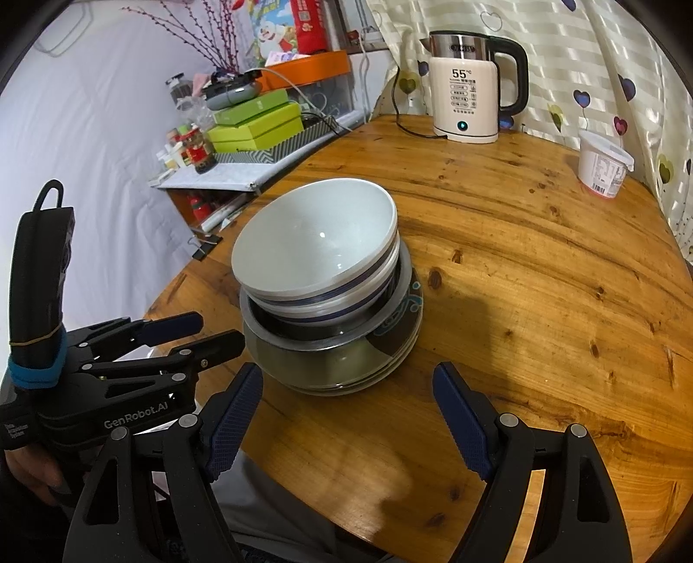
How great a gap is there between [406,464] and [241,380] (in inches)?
5.19

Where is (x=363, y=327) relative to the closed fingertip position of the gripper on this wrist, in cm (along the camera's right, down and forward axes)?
(0.9, -1.8, 2.6)

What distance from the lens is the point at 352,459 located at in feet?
0.534

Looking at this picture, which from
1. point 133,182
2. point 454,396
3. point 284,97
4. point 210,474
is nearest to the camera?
point 210,474

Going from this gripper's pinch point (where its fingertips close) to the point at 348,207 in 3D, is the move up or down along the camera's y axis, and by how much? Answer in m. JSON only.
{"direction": "up", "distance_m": 0.102}

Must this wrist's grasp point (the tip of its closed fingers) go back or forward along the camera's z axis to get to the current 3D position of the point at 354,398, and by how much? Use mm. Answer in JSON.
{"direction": "forward", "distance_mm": 62}

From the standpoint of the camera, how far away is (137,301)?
922 mm

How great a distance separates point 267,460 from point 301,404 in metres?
0.055

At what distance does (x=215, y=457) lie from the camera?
6.1 centimetres

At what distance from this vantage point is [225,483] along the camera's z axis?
0.824ft

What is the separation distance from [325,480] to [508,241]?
28.9cm

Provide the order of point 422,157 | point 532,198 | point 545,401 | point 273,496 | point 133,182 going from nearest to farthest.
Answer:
point 545,401 < point 273,496 < point 532,198 < point 422,157 < point 133,182

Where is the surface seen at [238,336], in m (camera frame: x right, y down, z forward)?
(-0.071, 0.027, 0.163)

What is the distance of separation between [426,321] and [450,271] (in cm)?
6.2

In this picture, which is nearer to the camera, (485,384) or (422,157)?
(485,384)

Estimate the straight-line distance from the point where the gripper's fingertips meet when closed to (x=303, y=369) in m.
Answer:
0.058

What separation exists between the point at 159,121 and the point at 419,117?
977mm

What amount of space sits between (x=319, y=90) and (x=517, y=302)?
2.365ft

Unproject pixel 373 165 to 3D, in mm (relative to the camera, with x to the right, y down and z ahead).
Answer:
(46, -218, 410)

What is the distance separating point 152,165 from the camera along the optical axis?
0.774m

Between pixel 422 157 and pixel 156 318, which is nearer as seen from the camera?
pixel 156 318

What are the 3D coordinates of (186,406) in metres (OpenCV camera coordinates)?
(-0.075, 0.053, 0.101)

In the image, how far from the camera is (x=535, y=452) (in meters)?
0.055

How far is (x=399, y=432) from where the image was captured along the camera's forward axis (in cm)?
16.9

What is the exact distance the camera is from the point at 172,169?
77.3 centimetres

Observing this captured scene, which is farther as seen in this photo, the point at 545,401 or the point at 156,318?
the point at 156,318

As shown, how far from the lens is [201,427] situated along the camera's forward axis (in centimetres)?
6.7
